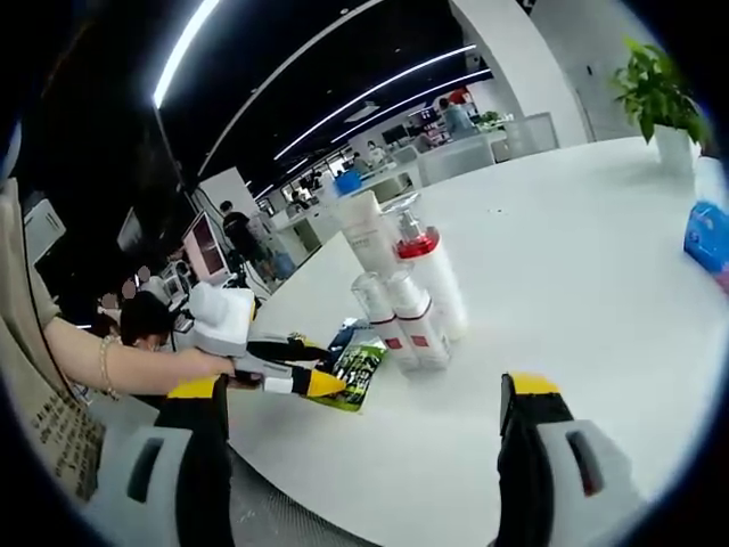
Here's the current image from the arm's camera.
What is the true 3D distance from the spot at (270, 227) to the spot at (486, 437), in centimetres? roughly 406.0 cm
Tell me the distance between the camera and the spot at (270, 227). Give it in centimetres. roughly 374.7 cm
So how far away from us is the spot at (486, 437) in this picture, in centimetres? roughly 14.0 cm
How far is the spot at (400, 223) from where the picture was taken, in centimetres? roughly 21.2 cm
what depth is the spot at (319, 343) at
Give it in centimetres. roughly 38.6 cm
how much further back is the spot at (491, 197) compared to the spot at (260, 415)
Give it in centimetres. roughly 27.4 cm
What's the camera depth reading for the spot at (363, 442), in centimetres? roughly 19.2 cm
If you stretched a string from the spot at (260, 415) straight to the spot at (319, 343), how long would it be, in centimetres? roughly 15.8 cm
